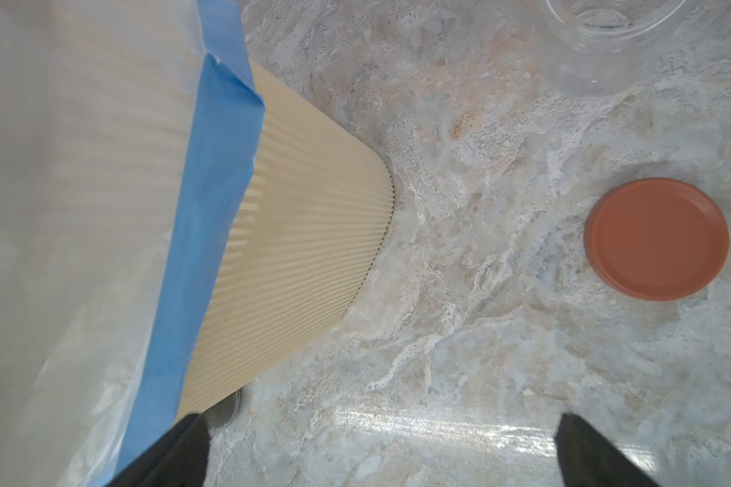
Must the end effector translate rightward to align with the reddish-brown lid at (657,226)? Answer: yep
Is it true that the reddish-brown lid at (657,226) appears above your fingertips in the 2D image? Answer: Yep.
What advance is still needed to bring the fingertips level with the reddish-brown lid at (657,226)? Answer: 172 mm more.
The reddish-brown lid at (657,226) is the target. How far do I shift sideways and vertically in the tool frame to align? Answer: Go 191 mm right and 29 mm down.
